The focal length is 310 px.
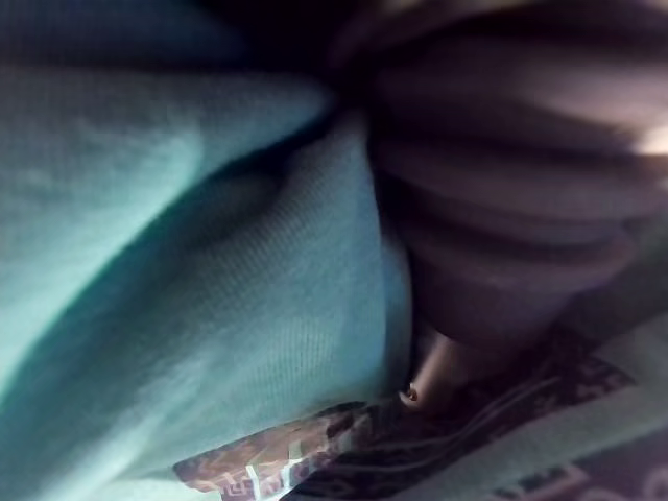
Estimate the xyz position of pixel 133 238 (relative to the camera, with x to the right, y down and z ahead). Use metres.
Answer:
(-0.028, -0.003, 0.042)

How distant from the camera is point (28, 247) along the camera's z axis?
0.111 feet

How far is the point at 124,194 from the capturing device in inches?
1.53

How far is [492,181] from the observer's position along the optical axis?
0.053m

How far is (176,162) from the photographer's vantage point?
0.042 meters

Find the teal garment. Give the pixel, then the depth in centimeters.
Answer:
(189, 271), 4.5 centimeters

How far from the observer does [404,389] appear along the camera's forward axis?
3.20 inches

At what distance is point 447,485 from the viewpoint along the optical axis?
73mm

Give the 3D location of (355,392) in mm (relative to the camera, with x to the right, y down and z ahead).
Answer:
(3, 33, 78)

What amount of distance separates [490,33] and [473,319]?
50 mm

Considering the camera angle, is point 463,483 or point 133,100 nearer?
point 133,100

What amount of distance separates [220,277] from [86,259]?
16 mm

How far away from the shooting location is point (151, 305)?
0.145ft

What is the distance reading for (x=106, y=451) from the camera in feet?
0.165

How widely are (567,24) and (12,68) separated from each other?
6.3 cm

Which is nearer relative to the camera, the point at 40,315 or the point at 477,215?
the point at 40,315

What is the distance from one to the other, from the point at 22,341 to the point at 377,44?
0.064 meters
